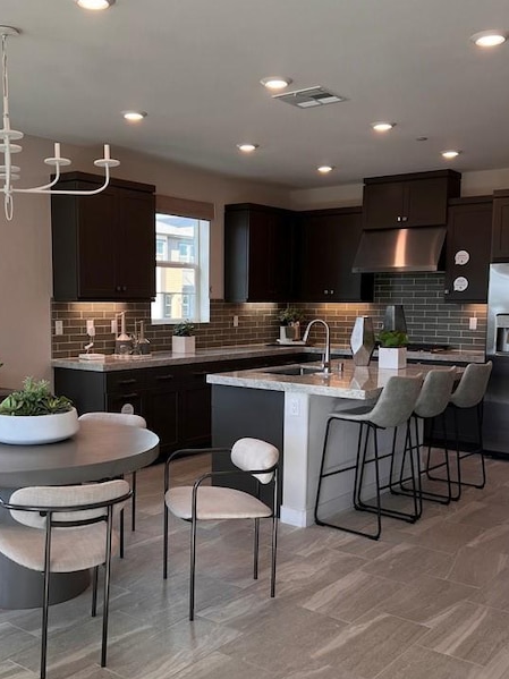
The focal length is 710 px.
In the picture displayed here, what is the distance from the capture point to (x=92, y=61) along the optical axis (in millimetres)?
3866

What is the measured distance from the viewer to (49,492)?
102 inches

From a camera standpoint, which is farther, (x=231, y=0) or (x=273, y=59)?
(x=273, y=59)

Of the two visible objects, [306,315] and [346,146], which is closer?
[346,146]

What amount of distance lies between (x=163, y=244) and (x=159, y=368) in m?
1.61

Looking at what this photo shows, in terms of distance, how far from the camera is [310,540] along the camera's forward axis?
4271 millimetres

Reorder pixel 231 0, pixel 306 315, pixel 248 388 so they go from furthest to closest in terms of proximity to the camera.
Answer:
pixel 306 315
pixel 248 388
pixel 231 0

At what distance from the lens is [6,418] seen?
3.19 metres

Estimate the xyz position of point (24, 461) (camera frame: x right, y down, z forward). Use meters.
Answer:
(-0.95, 0.51, 2.87)

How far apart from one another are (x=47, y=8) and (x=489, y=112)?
10.2 feet

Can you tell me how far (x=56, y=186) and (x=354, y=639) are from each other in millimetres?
4265

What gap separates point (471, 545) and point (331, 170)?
4.21 meters

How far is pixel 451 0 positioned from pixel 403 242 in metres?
4.28

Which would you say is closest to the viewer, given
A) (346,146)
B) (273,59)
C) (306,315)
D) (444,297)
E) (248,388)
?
(273,59)

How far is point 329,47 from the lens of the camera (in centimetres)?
370

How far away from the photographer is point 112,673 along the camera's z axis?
2672 mm

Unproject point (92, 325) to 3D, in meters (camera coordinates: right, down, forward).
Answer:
(-1.44, -0.12, 6.23)

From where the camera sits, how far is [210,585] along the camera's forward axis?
3542 millimetres

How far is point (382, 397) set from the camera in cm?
431

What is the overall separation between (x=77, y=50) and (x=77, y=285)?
2.36m

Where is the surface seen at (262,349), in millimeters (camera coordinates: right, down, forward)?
(82, 112, 7560)

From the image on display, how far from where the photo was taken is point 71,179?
5682 millimetres

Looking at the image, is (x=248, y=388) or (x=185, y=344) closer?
(x=248, y=388)
